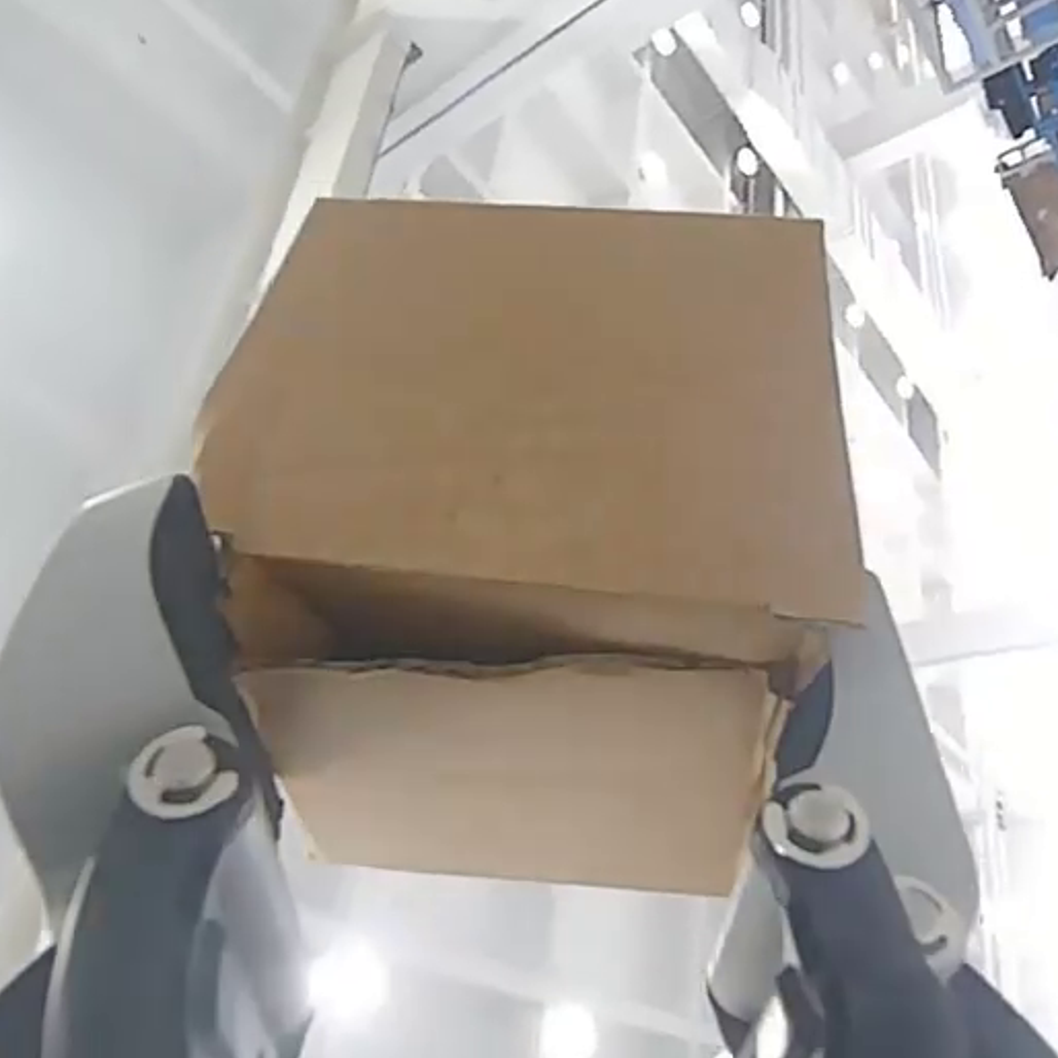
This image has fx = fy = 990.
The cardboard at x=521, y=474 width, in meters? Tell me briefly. The breadth of the cardboard at x=521, y=474 is about 0.071 m.
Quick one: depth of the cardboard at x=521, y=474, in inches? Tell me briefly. The cardboard at x=521, y=474 sits 4.6 in from the camera.
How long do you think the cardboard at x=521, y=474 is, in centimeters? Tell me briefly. The estimate for the length of the cardboard at x=521, y=474 is 10.4 cm.
